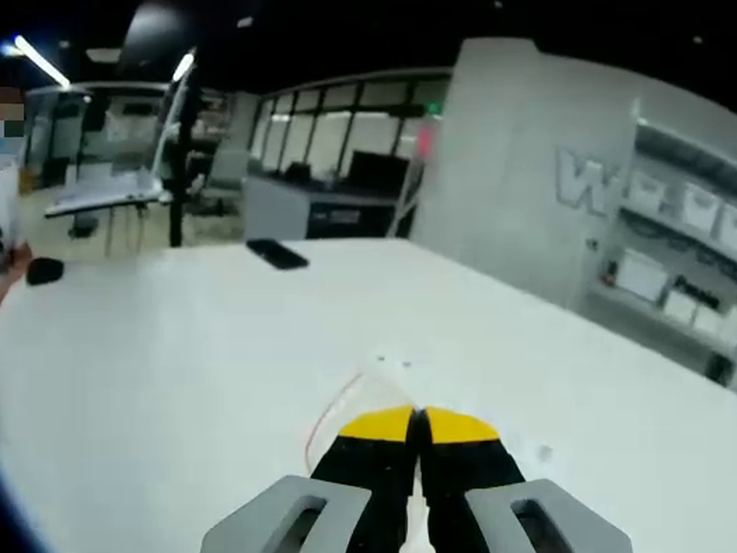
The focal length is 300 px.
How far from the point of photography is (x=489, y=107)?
7.270ft

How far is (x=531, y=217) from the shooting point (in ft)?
7.175

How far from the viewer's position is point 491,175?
2.333 meters

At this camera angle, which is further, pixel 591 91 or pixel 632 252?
pixel 591 91

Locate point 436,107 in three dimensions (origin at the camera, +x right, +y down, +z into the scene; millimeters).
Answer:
(794, -2151, 3243)

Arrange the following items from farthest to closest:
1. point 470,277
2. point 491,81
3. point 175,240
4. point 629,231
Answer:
1. point 491,81
2. point 629,231
3. point 470,277
4. point 175,240

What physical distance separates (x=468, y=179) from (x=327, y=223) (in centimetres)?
131.0

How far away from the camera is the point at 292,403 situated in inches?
10.72

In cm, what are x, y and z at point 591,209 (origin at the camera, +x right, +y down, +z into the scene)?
(178.1, -55.2, 185.3)

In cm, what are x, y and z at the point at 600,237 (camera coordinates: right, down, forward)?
(183.3, -31.7, 182.6)

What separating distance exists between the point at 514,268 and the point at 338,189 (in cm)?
164.6

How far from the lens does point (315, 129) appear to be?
4521 millimetres

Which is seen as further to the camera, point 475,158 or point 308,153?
point 308,153

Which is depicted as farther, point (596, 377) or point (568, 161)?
point (568, 161)

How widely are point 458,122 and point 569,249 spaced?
5.041ft

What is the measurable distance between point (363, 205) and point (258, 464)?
2375 millimetres

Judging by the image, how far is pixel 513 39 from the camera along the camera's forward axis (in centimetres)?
190.6

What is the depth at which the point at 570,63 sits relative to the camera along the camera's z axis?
65.89 inches

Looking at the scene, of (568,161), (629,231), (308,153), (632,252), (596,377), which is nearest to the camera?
(596,377)

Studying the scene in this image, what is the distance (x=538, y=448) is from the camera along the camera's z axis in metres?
0.246

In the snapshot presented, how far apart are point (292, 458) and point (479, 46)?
10.763 feet

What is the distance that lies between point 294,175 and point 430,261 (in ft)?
6.832

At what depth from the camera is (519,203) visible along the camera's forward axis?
87.99 inches
